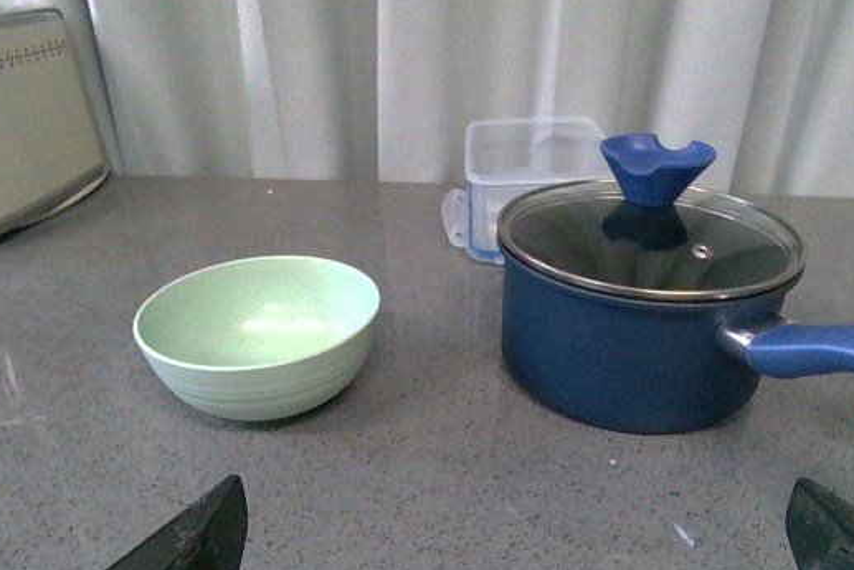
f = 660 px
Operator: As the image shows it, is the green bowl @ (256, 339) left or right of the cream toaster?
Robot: Right
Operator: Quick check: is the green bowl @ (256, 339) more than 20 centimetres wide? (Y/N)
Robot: N
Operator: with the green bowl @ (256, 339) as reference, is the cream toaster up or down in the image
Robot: Up
